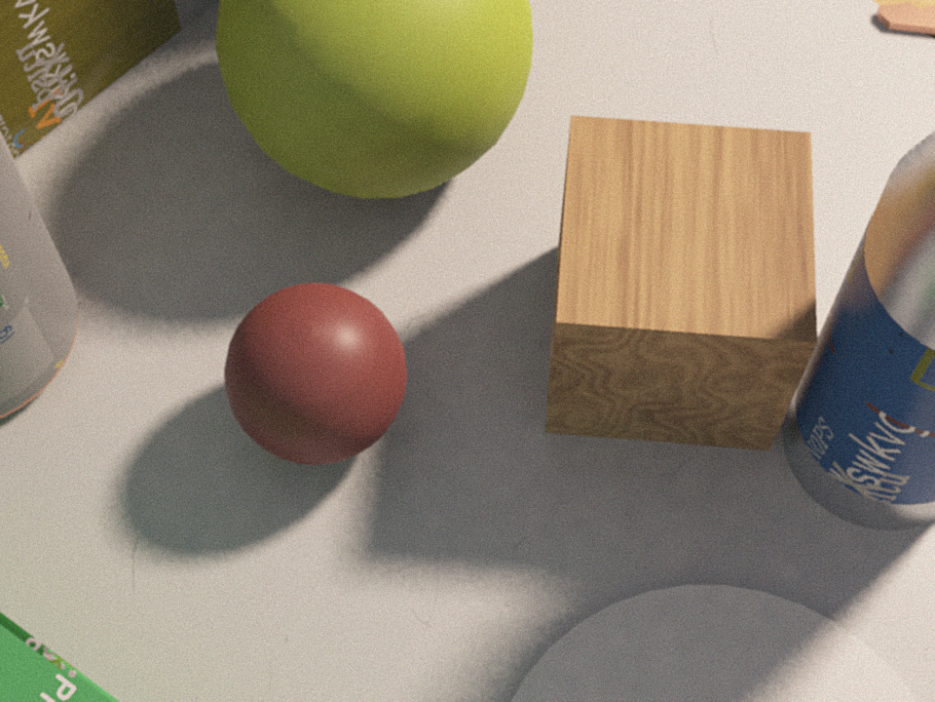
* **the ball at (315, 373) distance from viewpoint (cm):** 29.3
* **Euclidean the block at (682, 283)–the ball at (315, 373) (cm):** 7.7
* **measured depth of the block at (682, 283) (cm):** 28.7
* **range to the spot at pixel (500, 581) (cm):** 31.1
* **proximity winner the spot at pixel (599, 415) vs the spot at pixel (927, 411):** spot at pixel (927, 411)
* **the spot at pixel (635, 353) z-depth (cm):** 29.1
